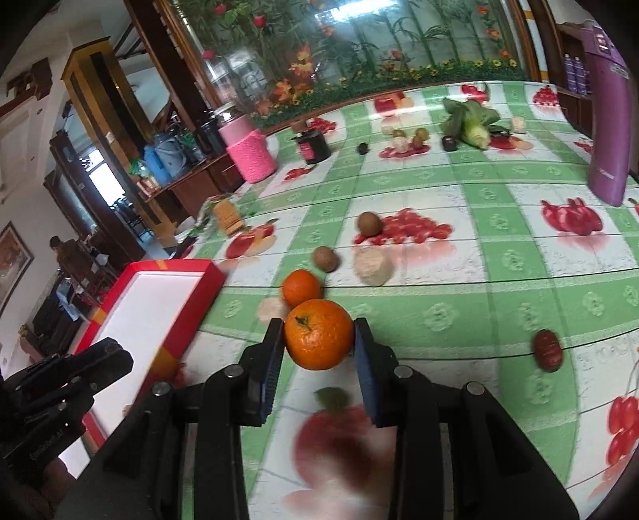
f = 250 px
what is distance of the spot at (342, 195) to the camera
about 315 mm
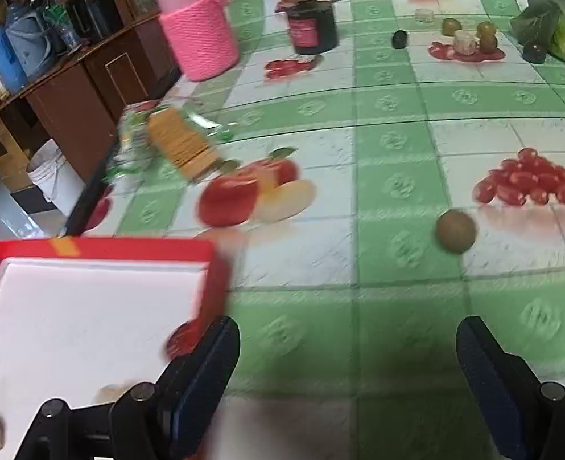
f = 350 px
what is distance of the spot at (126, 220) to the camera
about 277 mm
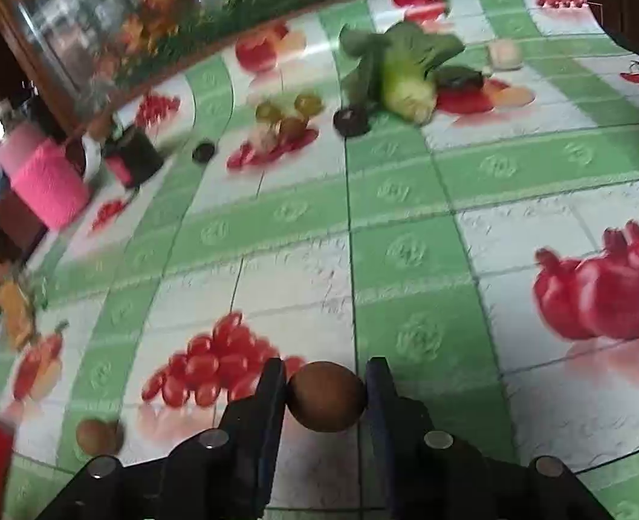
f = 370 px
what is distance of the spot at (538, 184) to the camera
about 185 mm
